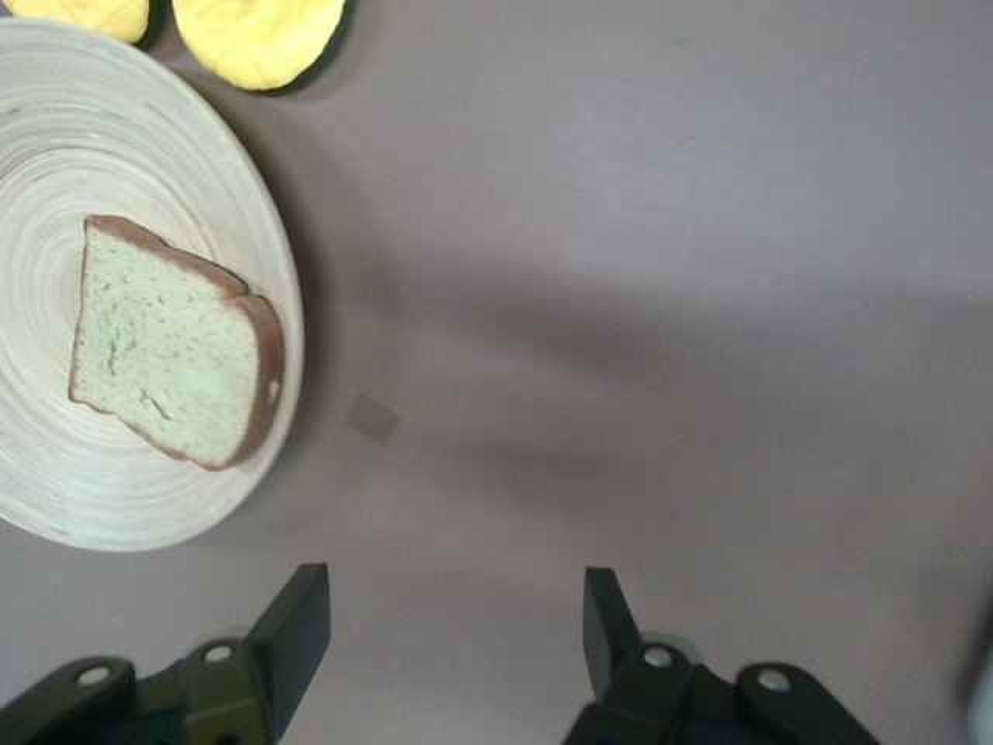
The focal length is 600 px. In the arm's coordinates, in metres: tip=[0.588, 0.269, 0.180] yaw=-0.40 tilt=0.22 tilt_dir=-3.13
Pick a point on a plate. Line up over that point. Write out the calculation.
Plate: pixel (78, 467)
Where the gripper would land: (542, 415)
Gap right in the image ~ -0.300 m
Gap up in the image ~ -0.042 m
Image right, in the arm's axes = (cos(yaw), sin(yaw)) = (cos(-0.40), sin(-0.40)) = (0.921, -0.389)
Image up, in the arm's axes = (-sin(yaw), cos(yaw)) = (0.389, 0.921)
Move = gap right * image right + gap up * image up = -0.300 * (0.921, -0.389) + (-0.042) * (0.389, 0.921) = (-0.293, 0.078) m
Goal = tip + move = (0.588, 0.269) + (-0.293, 0.078) = (0.295, 0.347) m
Distance to move = sqrt((-0.293)**2 + 0.078**2) = 0.303 m
Lined up before moving (within 0.02 m)? 0.303 >= 0.02, so no
